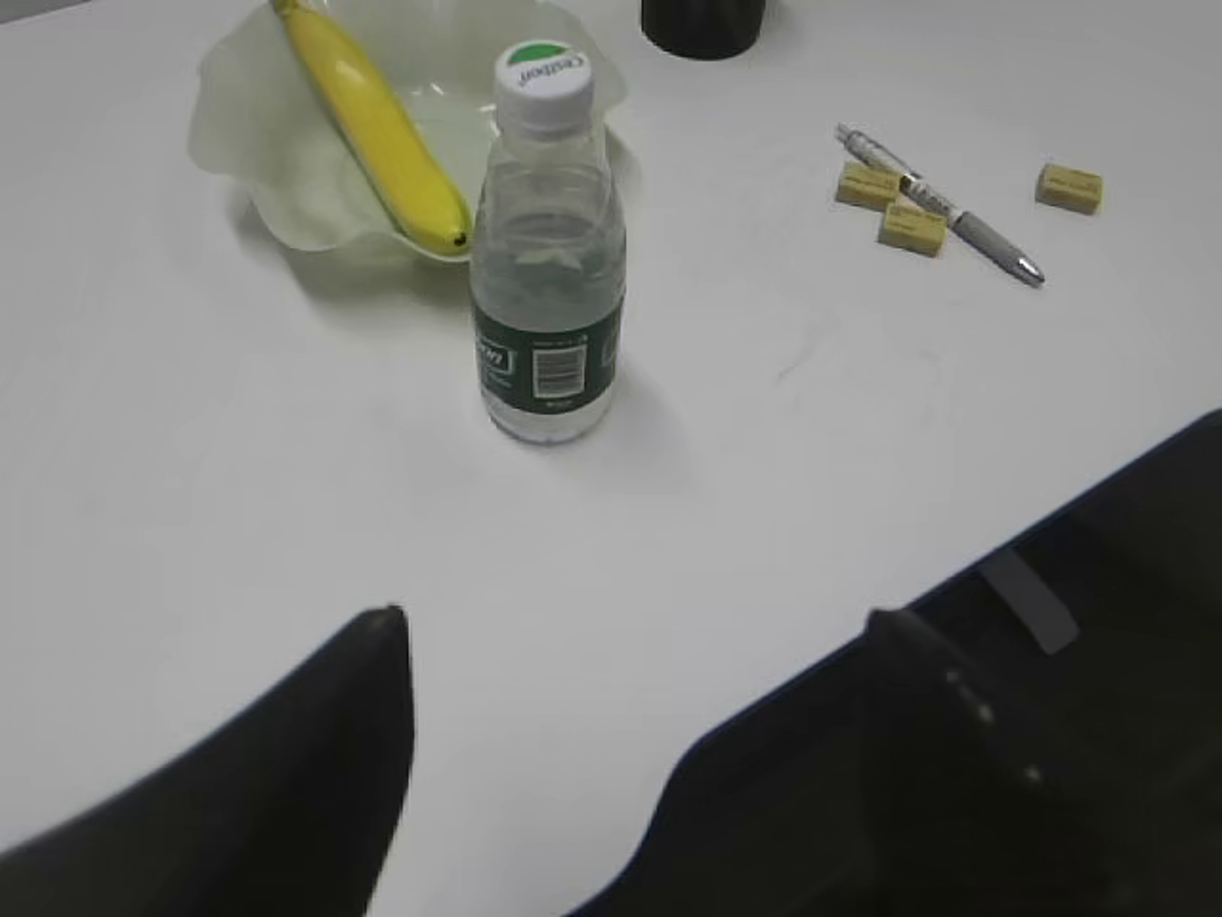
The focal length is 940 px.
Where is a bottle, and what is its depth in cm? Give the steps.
Pixel: (548, 247)
Edge pixels: (474, 237), (624, 246)
Apparent size = √((624 - 474)² + (246 - 237)²) = 150 px
Actual size ≈ 5.4 cm
Depth = focal length × actual size / apparent size = 940 × 5.4 / 150 = 33.8 cm
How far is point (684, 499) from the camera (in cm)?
39.9
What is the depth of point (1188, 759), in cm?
100.1
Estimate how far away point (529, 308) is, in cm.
34.1
